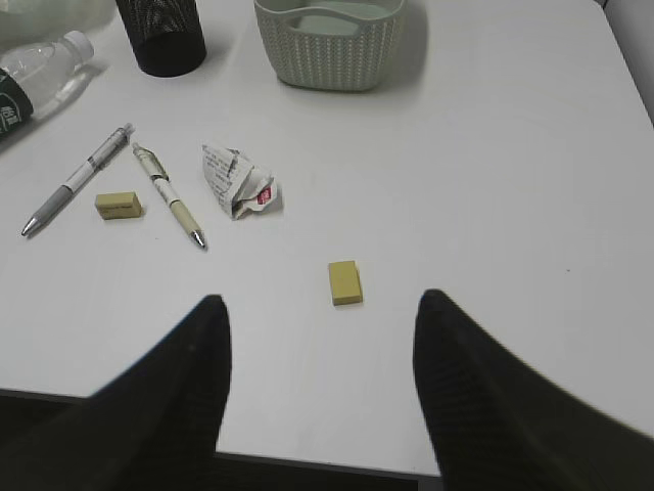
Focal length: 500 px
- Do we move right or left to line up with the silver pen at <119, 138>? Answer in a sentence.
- The lateral correction needed for the silver pen at <119, 138> is to the left.
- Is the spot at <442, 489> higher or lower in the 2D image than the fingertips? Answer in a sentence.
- In the 2D image, the spot at <442, 489> appears lower than the fingertips.
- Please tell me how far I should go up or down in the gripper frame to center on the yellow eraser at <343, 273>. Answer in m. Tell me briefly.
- It's 0.117 m down.
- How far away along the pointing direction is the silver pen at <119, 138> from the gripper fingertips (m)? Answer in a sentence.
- Measured along the approach axis, the fingertips are short of the silver pen at <119, 138> by 0.379 m.
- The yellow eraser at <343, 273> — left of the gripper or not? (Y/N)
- N
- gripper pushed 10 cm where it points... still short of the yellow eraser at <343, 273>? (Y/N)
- Y
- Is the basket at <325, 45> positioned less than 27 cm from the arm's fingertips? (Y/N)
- N
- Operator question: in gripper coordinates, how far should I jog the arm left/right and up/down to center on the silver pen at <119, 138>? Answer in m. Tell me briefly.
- The gripper should go 0.189 m left and 0.050 m down.
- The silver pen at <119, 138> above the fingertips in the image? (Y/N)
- Y.
